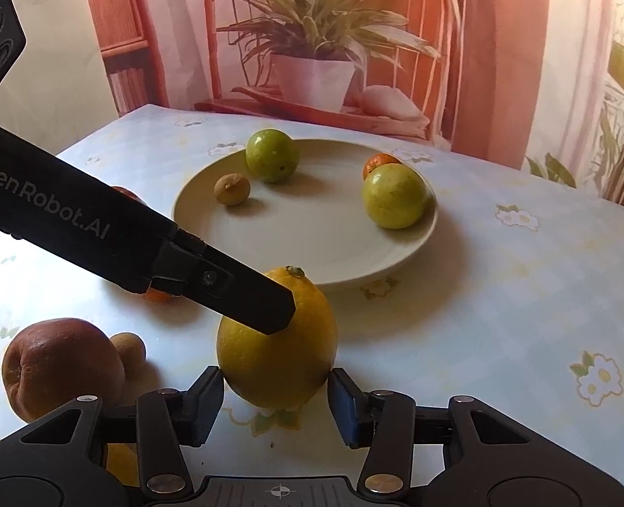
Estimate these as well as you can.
Comparing point 316,258 with point 504,376, the object at greater depth is point 316,258.
The image puts point 32,203 at a depth of 61 mm.
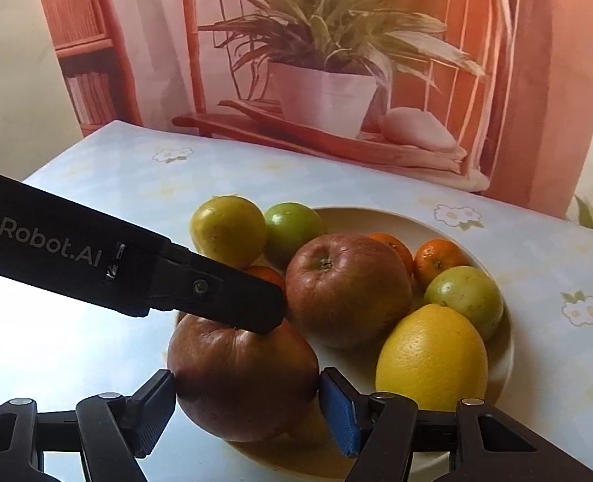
Comparing point 207,271 with point 550,383, the object at greater depth is point 550,383.
The image puts point 384,370 at a depth of 179 mm.
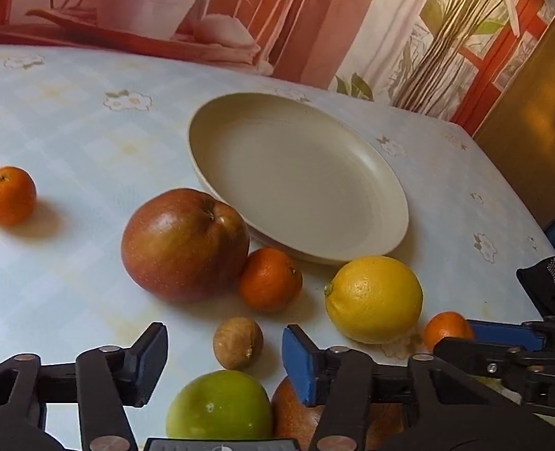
Comparing point 519,347 with point 318,233, the object at greater depth is point 318,233.
The image puts point 381,102 at a depth of 682 mm.
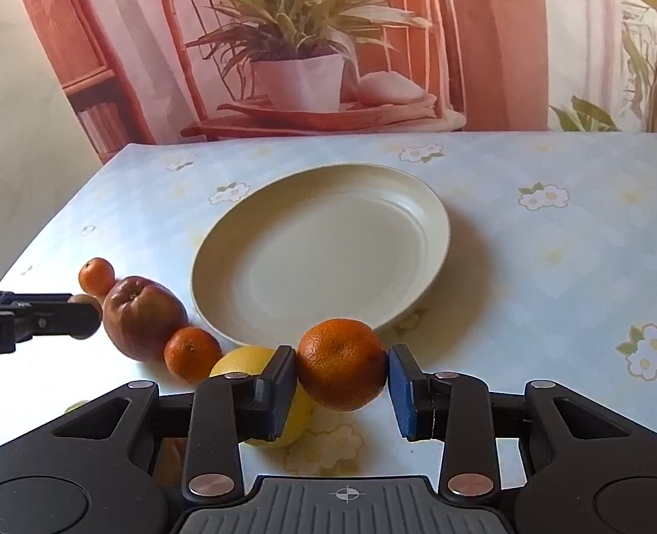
Comparing point 178,6 with point 620,493, the object at greater depth is point 178,6.
The image puts point 442,213 at a depth of 307 mm.
